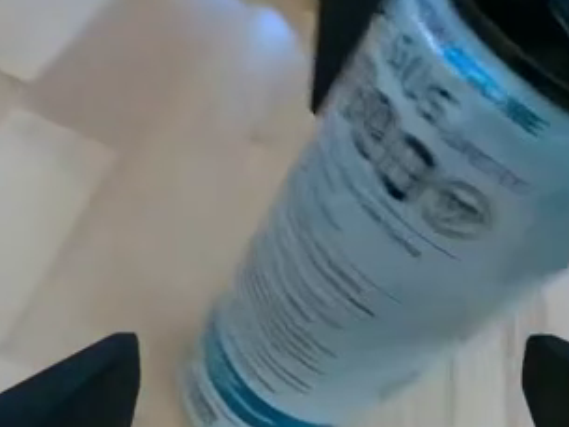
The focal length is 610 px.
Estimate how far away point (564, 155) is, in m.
0.09
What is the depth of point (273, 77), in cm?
31.6
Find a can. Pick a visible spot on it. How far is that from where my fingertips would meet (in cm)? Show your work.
Where the fingertips would meet: at (330, 358), depth ≈ 11.0 cm
Can: at (512, 137), depth ≈ 8.8 cm
Ahead = object depth − fingertip depth = 8.8 − 11.0 = -2.2 cm
Right of the fingertips ≈ 2.5 cm
Down from the fingertips ≈ -3.6 cm
Straight-line distance = √(ahead² + right² + down²) = √((-2.2)² + 2.5² + (-3.6)²) = 4.9 cm
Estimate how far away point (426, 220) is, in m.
0.10
